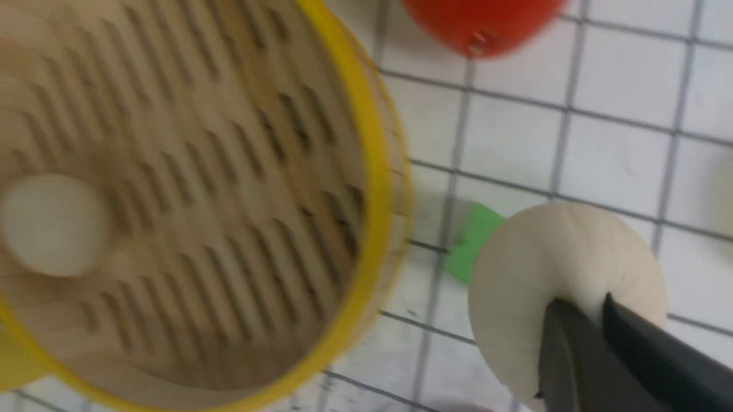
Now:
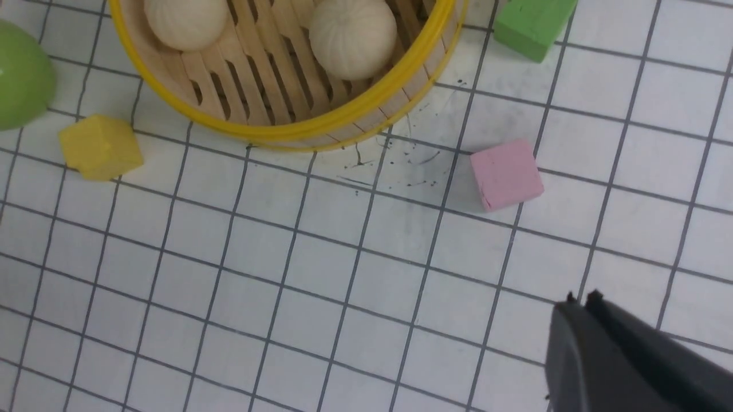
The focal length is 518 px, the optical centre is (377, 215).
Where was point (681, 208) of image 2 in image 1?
out of view
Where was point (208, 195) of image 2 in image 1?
out of view
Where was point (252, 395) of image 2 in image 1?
out of view
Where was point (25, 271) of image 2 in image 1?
out of view
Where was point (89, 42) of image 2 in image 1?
out of view
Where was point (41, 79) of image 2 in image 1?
out of view
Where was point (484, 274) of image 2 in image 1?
out of view
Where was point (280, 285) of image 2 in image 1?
out of view
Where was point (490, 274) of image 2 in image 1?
out of view
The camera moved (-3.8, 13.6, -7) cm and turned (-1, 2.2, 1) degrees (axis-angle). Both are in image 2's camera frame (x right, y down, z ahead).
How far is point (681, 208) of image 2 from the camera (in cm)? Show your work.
Same point in image 1: out of view, so can't triangulate
Depth by eye ≈ 31.7 cm
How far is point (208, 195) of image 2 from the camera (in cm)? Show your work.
Same point in image 1: out of view, so can't triangulate
Depth by eye ≈ 38.4 cm
